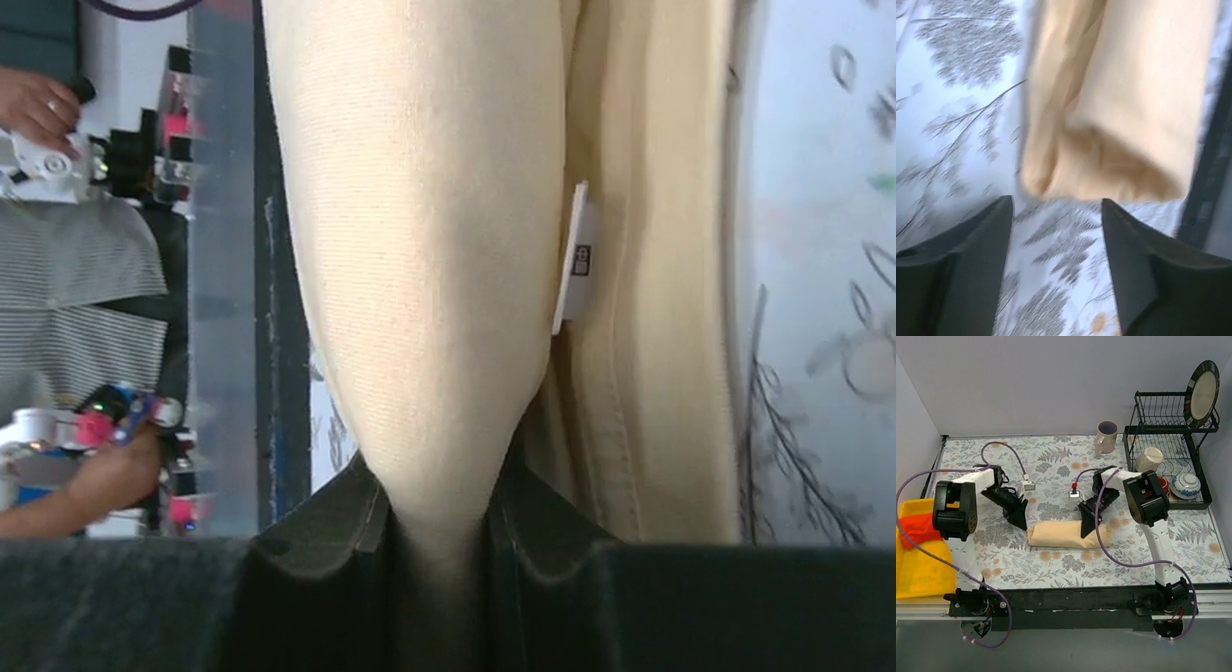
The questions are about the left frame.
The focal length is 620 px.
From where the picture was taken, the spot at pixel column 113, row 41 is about 1913 millimetres away.
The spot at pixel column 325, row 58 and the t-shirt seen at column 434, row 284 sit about 42 millimetres from each other.
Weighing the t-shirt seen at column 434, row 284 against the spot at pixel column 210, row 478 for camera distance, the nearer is the t-shirt seen at column 434, row 284.
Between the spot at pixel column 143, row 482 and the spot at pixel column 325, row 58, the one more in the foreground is the spot at pixel column 325, row 58.
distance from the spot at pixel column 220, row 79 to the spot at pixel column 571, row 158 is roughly 529 millimetres
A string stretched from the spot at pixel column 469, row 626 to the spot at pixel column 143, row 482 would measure 949 millimetres.
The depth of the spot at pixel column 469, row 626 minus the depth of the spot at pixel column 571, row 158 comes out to -40 millimetres.
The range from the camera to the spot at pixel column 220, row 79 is 567 millimetres.
